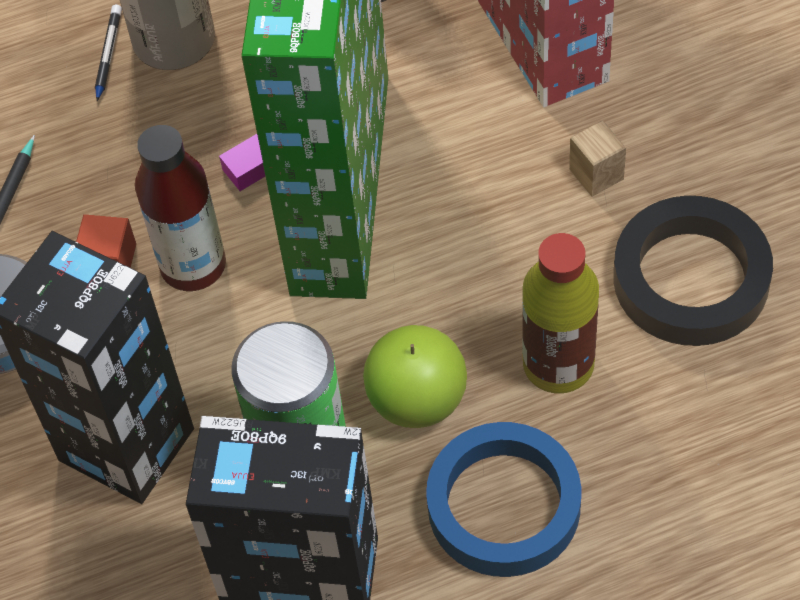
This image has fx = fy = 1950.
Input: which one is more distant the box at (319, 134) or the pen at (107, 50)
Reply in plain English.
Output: The more distant is the pen.
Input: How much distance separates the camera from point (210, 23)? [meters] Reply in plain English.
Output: It's about 1.51 m away.
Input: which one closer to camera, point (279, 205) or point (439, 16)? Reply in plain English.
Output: Point (279, 205), by the look of it.
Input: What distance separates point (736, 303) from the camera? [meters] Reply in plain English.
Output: Looks like 1.36 m.
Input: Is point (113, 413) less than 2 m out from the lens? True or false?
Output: True.
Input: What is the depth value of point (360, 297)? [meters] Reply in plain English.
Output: The depth is 1.40 m.
